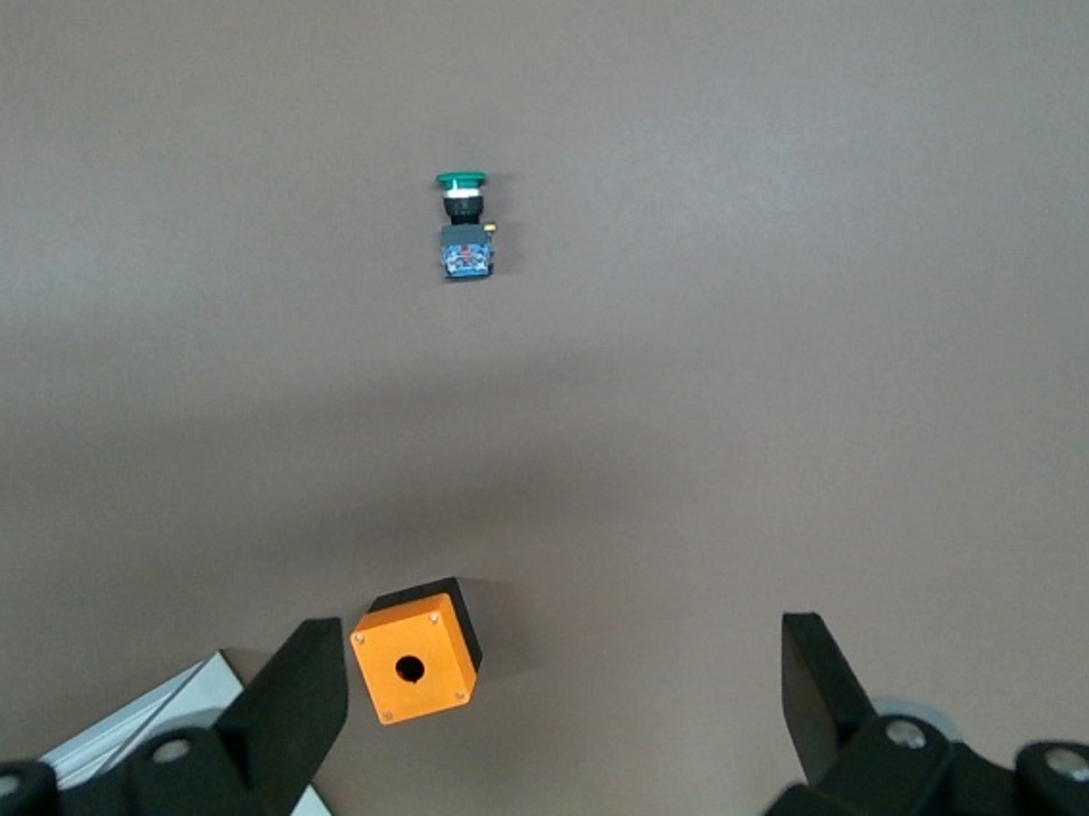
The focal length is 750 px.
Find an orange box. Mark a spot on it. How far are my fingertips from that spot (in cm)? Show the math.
Where the fingertips would meet: pixel (564, 628), depth ≈ 16.4 cm
Orange box: pixel (413, 642), depth ≈ 55.5 cm
Forward = object depth - fingertip depth = 55.5 - 16.4 = 39.1 cm
Right of the fingertips ≈ -13.9 cm
Down from the fingertips ≈ 15.3 cm
Straight-line distance = √(forward² + right² + down²) = √(39.1² + (-13.9)² + 15.3²) = 44.2 cm
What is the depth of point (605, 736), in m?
0.63
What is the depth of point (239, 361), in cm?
58.8
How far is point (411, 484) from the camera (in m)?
0.60
